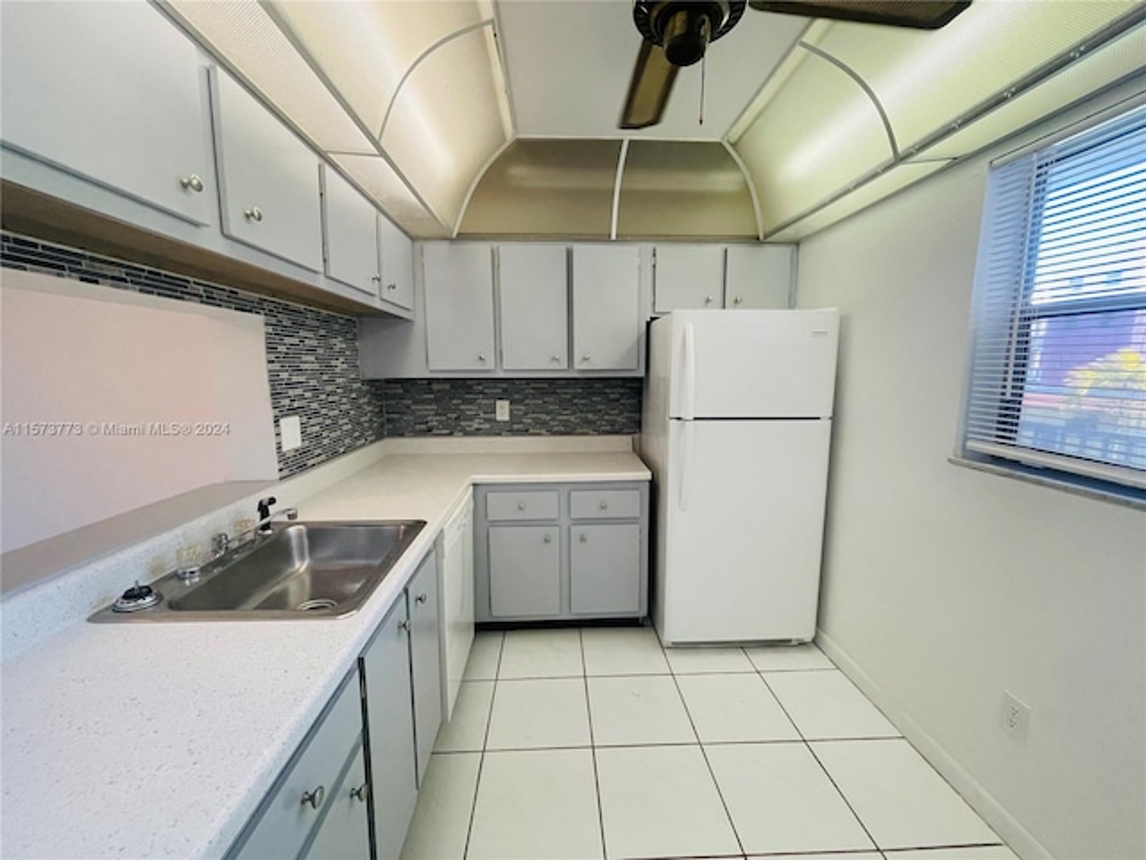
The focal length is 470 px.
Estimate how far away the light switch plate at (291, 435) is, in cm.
186.4
